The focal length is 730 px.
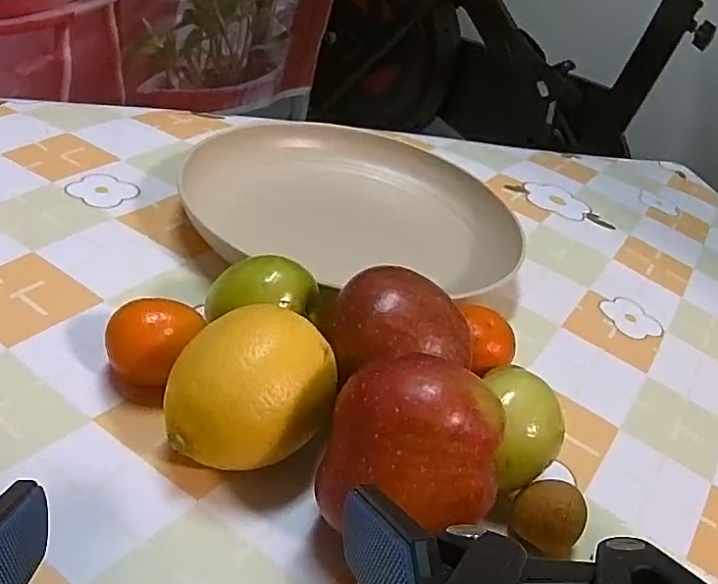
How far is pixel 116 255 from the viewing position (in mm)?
356

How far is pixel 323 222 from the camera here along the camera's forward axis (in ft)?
1.368

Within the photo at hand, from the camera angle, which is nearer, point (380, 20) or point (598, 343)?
point (598, 343)

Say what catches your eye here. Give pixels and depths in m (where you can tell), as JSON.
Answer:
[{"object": "green fruit", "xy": [262, 287]}, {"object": "mandarin", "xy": [149, 341], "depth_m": 0.267}]

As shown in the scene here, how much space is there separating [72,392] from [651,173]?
0.581m

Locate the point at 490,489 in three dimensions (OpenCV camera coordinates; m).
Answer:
(0.043, 0.061, 0.225)

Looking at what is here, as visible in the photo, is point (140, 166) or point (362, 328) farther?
point (140, 166)

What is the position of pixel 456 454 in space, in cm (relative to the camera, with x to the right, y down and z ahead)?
(3.0, 4.7, 21.4)

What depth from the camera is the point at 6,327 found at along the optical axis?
0.293m

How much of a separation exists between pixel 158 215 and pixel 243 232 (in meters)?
0.053

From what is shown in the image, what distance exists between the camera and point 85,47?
95.7 cm

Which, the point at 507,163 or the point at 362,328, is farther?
the point at 507,163

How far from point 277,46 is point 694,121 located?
2.869 feet

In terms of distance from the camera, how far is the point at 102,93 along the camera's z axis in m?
1.025

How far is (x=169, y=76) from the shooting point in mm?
1123

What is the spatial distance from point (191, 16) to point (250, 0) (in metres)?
0.132

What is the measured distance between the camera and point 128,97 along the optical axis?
3.522ft

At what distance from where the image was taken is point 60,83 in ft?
3.119
